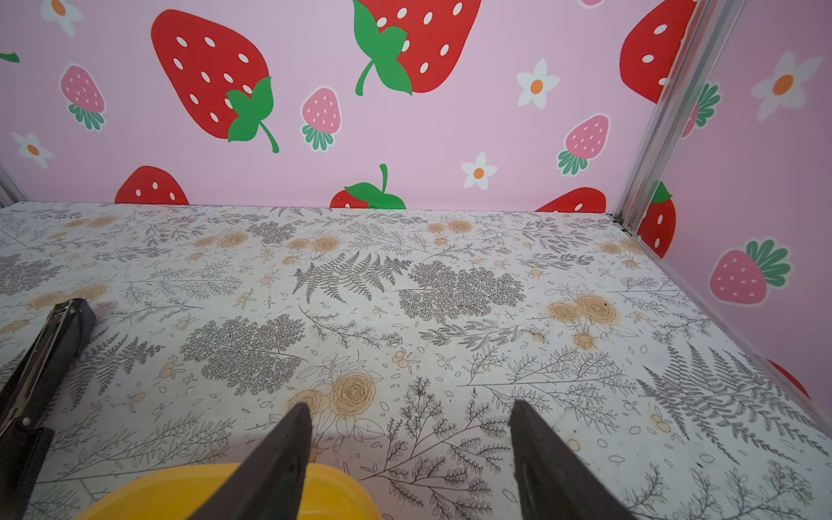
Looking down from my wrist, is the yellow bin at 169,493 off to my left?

yes

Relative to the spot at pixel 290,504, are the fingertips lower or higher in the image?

The fingertips are higher in the image.

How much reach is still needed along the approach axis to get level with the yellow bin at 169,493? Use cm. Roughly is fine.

Around 2 centimeters forward.

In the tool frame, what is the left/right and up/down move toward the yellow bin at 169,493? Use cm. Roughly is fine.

You'd move 13 centimeters left and 9 centimeters down.

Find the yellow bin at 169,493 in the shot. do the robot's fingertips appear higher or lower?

The robot's fingertips are higher in the shot.

